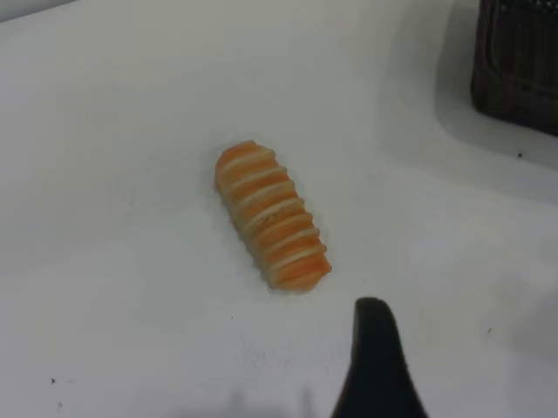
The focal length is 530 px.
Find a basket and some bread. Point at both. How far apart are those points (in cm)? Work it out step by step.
Basket: at (519, 65), depth ≈ 55.2 cm
Bread: at (272, 216), depth ≈ 45.9 cm
Difference across the image ≈ 29.4 cm
Depth difference = 55.2 − 45.9 = 9.3 cm
Distance = √(difference across the image² + depth difference²) = √(29.4² + 9.3²) = 30.8 cm
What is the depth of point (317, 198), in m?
0.51
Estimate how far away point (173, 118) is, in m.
0.53
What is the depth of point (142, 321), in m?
0.46
